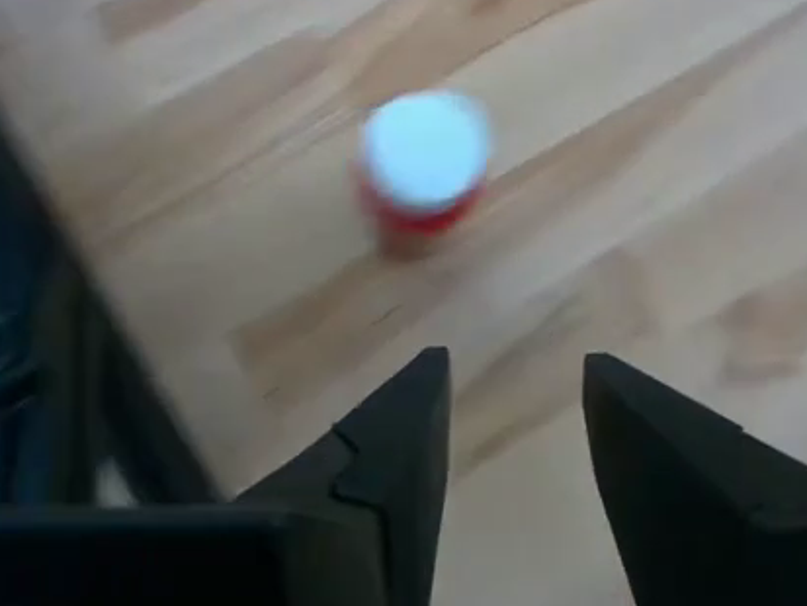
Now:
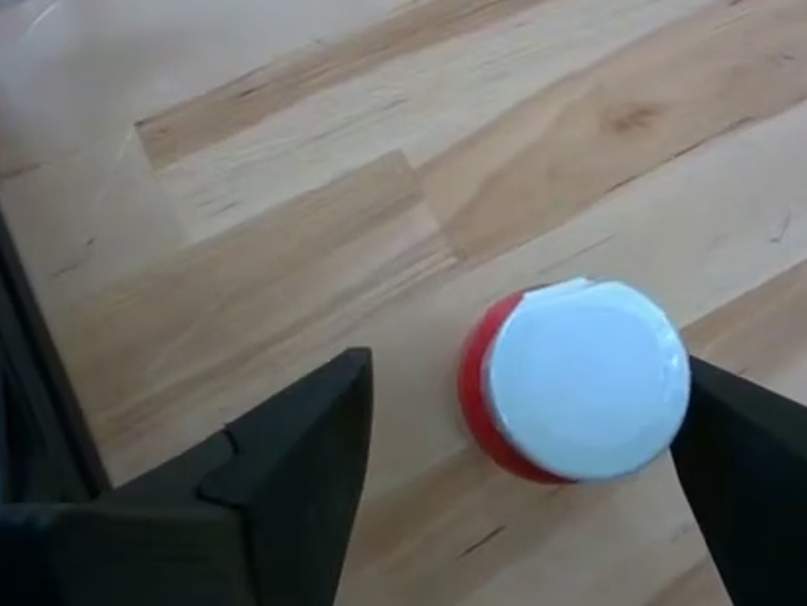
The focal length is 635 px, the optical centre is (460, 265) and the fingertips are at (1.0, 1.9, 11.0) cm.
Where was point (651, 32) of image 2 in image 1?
out of view
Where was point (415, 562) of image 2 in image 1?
[335, 333]
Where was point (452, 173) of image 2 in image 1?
[353, 43]
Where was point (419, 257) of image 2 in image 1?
[327, 111]
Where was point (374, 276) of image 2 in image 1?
[293, 127]
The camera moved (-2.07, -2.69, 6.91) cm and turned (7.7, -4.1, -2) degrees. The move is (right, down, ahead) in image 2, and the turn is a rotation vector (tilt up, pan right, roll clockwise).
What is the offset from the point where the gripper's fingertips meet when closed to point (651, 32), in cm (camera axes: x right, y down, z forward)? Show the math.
Match in image 1: out of view, so can't triangulate
Depth ≈ 21.6 cm
Right of the camera = (x − centre x) × depth ÷ focal length = (651 − 460) × 21.6 ÷ 635 = 6.5 cm
Down from the camera = (y − centre y) × depth ÷ focal length = (32 − 265) × 21.6 ÷ 635 = -7.9 cm
Offset = (right, down, depth) − fingertips = (6.5, -7.9, 21.6) − (1.0, 1.9, 11.0) = (5.5, -9.8, 10.6) cm
Between the fingers? no
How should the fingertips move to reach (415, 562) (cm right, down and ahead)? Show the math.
Match in image 1: (335, 333)
Lens distortion: small
Without the rotation = (335, 333) rotated by (-7.7, 4.1, 2) degrees = (376, 416)
Parallax in y = 416 − 562 = -146 px
Pixels from centre = 416 − 265 = 151 px
Depth = (focal length × move down − pixels from centre × move ahead) ÷ parallax = (635 × (-2.69) − 151 × 6.91) ÷ (-146) = (-1708.15 − 1043.41) ÷ (-146) = -2751.56 ÷ (-146) = 18.8 cm
Right of the camera = (x − centre x) × depth ÷ focal length = (415 − 460) × 18.8 ÷ 635 = -1.3 cm
Down from the camera = (y − centre y) × depth ÷ focal length = (562 − 265) × 18.8 ÷ 635 = 8.8 cm
Offset = (right, down, depth) − fingertips = (-1.3, 8.8, 18.8) − (1.0, 1.9, 11.0) = (-2.3, 6.9, 7.8) cm
Between the fingers? no
